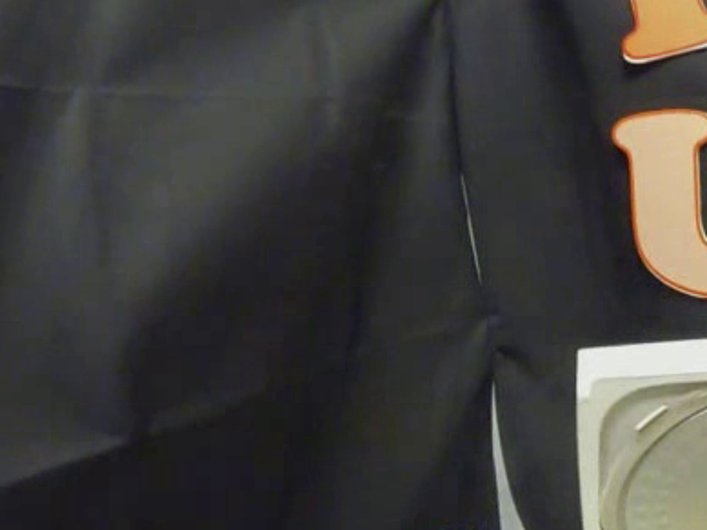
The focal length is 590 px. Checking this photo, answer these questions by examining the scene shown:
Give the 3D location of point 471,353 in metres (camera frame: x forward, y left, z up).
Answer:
(0.982, -0.202, -0.173)

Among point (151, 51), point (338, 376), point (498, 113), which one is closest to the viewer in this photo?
point (151, 51)

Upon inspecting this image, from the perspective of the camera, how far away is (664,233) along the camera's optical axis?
2.427 feet

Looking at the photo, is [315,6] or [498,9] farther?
[498,9]

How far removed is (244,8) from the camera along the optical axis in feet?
2.48

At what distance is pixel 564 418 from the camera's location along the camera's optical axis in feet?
3.03

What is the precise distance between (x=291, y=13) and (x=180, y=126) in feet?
0.96

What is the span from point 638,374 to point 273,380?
51.2cm

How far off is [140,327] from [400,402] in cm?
43.2

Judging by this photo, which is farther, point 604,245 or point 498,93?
point 498,93

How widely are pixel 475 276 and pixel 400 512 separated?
475 millimetres

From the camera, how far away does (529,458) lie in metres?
0.99

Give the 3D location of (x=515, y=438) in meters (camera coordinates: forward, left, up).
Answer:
(1.005, -0.286, -0.367)

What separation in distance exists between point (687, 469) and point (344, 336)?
21.89 inches

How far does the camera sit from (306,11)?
0.84 metres

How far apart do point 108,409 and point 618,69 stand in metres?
0.87

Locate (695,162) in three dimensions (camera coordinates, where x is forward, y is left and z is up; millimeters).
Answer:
(697, -462, 175)

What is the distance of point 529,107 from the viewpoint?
0.94 metres

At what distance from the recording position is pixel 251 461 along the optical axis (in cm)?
67.6

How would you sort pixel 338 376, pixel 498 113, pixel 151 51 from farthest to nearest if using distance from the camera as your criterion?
pixel 498 113, pixel 338 376, pixel 151 51

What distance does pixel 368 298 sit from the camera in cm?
84.4

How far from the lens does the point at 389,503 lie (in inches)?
32.20

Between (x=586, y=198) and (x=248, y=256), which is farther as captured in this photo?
(x=586, y=198)
